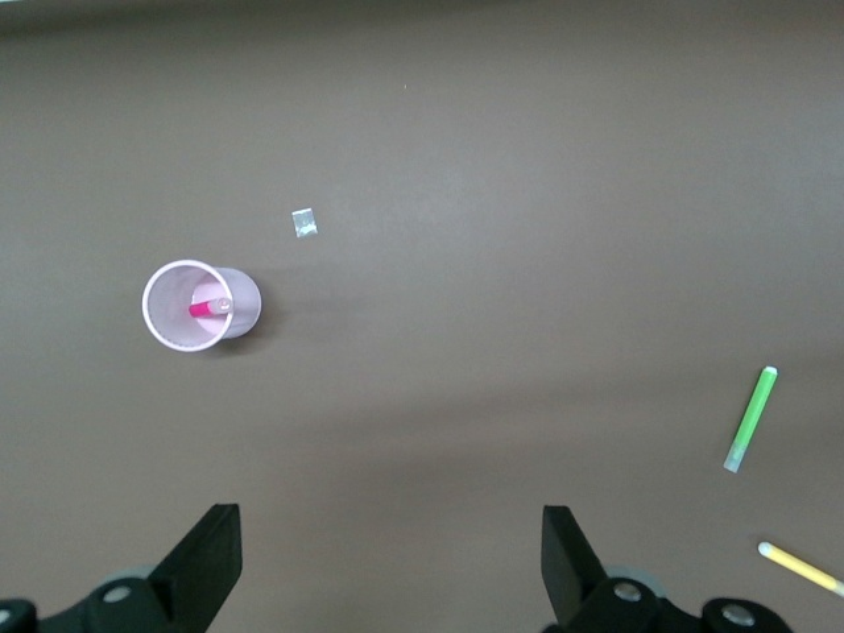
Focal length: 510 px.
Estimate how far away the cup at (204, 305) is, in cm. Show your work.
Physical span ≈ 11.9 cm
Opposite edges: (143, 305), (260, 305)
Apparent span = 260 − 143 = 117 px
Distance = focal length × physical span / apparent span = 510 × 11.9 / 117 = 51.9 cm
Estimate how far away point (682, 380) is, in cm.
60.2
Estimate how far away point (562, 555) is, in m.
0.13
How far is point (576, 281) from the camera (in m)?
0.59
